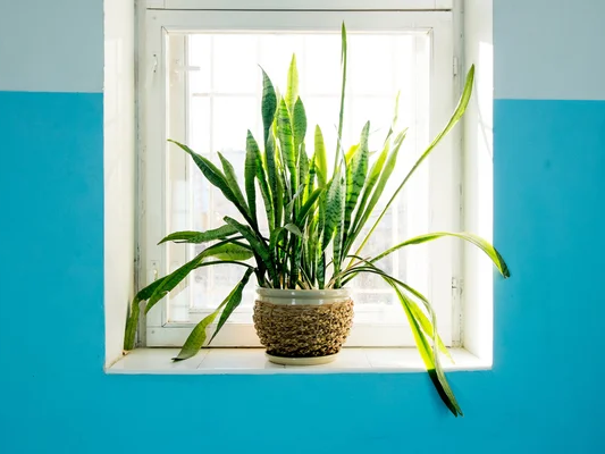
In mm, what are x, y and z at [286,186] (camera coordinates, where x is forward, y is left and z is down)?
(1710, 41, -103)

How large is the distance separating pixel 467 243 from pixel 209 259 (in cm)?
79

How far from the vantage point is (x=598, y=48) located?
1.70 metres

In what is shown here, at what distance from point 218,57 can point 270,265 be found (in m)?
0.71

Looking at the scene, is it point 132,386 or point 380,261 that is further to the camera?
point 380,261

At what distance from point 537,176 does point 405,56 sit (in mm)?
592

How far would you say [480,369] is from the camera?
1669mm

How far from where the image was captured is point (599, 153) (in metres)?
1.70

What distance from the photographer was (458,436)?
1.66 m

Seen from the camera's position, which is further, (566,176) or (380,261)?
(380,261)

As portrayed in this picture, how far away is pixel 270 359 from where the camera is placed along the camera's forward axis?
5.62 ft

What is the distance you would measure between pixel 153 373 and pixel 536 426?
0.96m

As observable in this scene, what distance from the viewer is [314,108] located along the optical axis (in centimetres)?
201

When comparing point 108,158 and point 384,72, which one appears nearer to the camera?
point 108,158

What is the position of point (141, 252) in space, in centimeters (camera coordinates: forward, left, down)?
(194, 47, 7)

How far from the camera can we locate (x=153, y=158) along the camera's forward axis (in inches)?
76.1

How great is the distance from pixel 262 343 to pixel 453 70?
956 millimetres

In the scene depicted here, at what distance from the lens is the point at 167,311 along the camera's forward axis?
6.37ft

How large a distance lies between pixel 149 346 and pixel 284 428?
51 centimetres

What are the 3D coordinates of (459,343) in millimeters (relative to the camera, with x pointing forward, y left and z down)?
(1939, -455, 338)

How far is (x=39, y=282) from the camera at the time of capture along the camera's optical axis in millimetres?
1657
